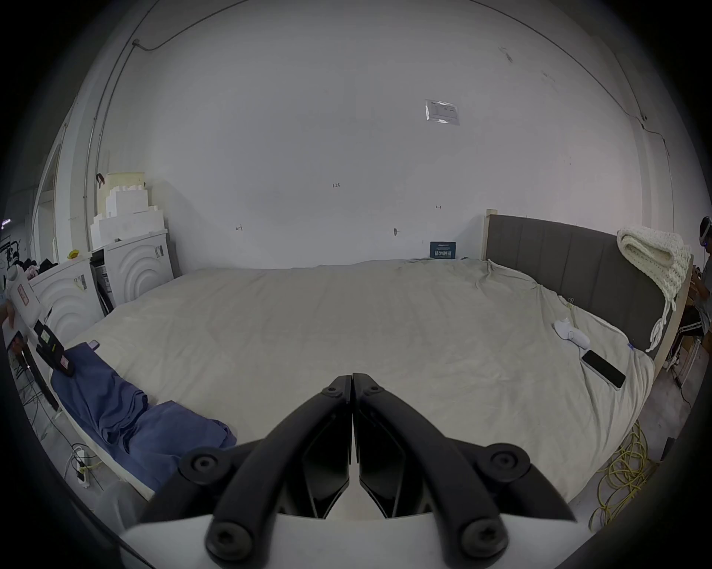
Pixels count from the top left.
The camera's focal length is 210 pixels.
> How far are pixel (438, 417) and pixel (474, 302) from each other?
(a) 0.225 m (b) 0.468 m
b
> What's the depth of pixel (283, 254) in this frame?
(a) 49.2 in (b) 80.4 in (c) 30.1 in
a
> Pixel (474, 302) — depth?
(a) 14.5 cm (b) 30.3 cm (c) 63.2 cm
c
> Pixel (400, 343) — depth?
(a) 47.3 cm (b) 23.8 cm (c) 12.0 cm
a
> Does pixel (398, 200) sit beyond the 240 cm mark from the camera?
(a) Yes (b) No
b
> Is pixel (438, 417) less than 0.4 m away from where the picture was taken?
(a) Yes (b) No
a
